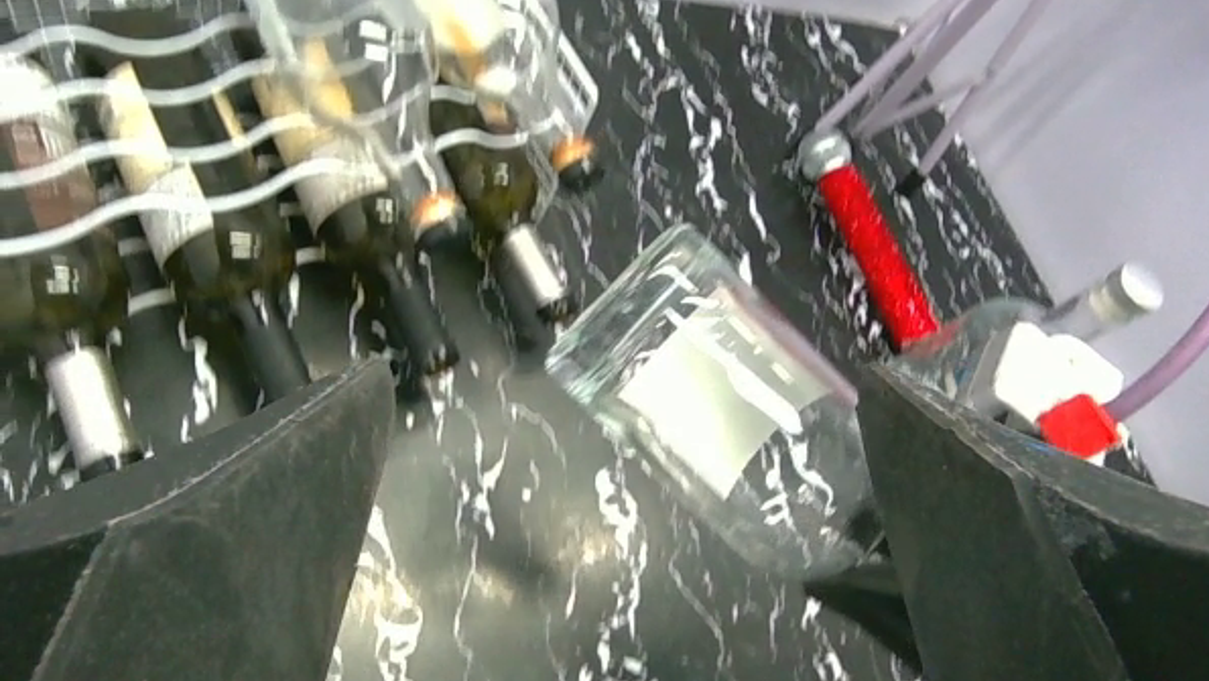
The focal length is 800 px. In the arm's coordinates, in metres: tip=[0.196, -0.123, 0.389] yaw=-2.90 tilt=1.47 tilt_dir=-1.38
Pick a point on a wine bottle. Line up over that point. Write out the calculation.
Wine bottle: at (350, 208)
Spot straight below the gripper: (357, 666)
Error right in the image ≈ -0.061 m
Error up in the image ≈ 0.251 m
Image right, in the arm's axes = (cos(yaw), sin(yaw)) = (cos(-2.90), sin(-2.90)) = (-0.971, -0.239)
Image up, in the arm's axes = (-sin(yaw), cos(yaw)) = (0.239, -0.971)
Move = error right × image right + error up × image up = -0.061 × (-0.971, -0.239) + 0.251 × (0.239, -0.971) = (0.119, -0.229) m
Target = tip + move = (0.196, -0.123) + (0.119, -0.229) = (0.315, -0.352) m
Length of the move = √(0.119² + (-0.229)²) = 0.258 m
Lined up before moving (within 0.02 m)? 0.258 ≥ 0.02, so no
